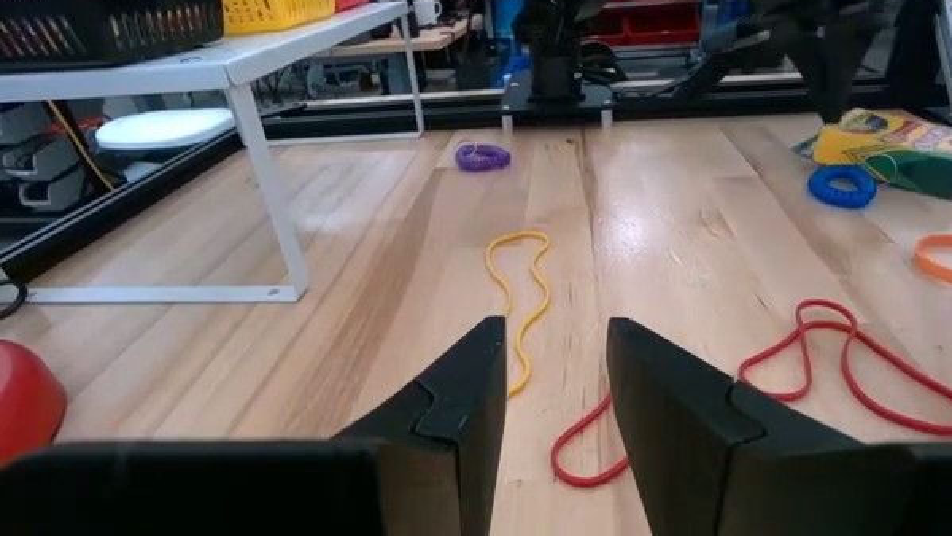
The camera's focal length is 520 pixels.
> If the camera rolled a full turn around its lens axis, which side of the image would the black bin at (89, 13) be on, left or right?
Left
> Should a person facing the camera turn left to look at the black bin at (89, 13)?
No
